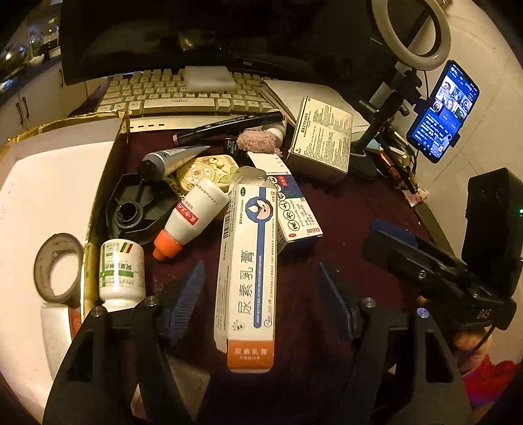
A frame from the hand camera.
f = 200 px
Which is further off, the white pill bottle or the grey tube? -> the grey tube
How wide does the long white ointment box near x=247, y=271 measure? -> 38 mm
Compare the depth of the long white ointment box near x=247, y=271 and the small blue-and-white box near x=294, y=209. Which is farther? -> the small blue-and-white box
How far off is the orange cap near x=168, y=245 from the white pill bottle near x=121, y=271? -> 41 mm
